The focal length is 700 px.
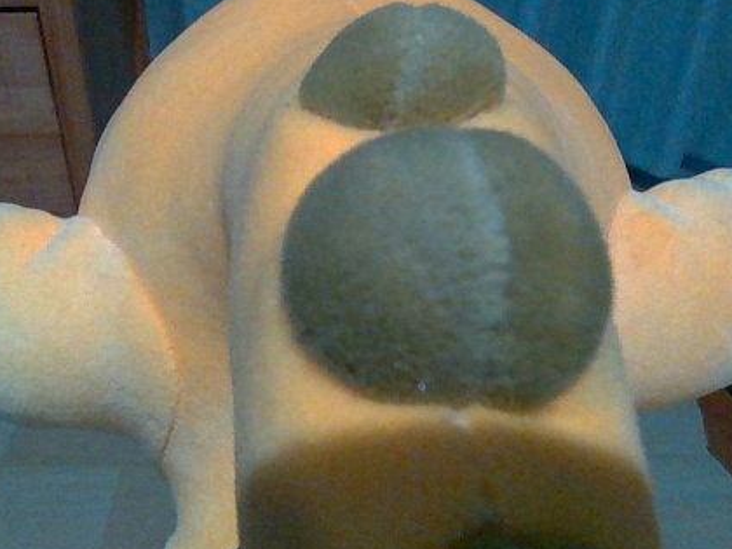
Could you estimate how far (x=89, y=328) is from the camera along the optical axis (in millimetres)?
119

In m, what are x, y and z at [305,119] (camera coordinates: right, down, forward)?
(-0.006, -0.016, 0.070)

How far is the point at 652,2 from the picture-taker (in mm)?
1071

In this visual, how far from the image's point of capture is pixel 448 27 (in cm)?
6.6

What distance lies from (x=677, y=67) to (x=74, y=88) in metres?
0.925

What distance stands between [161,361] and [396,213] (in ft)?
0.268

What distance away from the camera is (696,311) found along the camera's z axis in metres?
0.128

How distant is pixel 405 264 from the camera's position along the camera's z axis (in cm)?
5.1

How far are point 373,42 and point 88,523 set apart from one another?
73.6 cm

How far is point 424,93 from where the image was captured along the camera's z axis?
62 millimetres

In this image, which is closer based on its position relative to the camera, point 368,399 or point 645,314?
point 368,399

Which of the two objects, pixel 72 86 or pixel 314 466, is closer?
pixel 314 466

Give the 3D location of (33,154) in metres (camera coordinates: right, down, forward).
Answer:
(-0.407, -0.147, 0.815)

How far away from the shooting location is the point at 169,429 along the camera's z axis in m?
0.122

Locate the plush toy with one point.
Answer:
(370, 154)

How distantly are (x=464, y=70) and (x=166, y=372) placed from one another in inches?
3.17

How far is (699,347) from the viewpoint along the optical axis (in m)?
0.129
